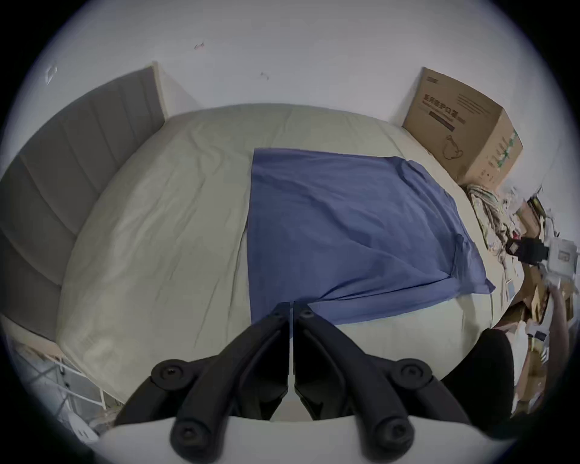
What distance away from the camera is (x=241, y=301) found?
22.3 centimetres

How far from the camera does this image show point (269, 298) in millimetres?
230

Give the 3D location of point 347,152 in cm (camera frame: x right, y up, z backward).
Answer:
(18.1, 25.7, -48.7)

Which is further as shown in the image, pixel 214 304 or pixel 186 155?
pixel 186 155

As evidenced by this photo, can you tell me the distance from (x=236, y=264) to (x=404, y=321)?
0.294 meters

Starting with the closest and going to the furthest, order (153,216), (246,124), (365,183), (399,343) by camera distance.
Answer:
(399,343), (153,216), (365,183), (246,124)

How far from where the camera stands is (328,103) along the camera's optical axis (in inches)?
30.90

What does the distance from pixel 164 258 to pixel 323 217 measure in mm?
300

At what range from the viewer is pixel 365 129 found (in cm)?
65.6

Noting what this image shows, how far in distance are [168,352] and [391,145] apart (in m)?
0.924

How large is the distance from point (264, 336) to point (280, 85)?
3.379 ft

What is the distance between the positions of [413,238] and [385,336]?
226mm

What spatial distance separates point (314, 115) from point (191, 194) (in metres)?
0.656

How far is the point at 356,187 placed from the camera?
0.389 meters

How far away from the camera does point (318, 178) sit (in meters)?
0.389

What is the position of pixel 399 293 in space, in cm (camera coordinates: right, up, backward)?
(18.8, -10.4, -24.5)

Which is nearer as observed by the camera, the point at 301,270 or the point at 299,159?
the point at 301,270

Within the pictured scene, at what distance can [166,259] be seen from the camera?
0.244 meters

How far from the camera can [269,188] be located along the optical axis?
0.352 m

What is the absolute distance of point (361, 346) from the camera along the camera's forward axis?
19.8 cm

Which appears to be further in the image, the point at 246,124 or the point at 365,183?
the point at 246,124

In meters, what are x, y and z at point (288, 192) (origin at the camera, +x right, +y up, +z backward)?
(-0.005, 0.084, -0.349)

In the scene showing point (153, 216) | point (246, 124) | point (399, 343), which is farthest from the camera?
point (246, 124)
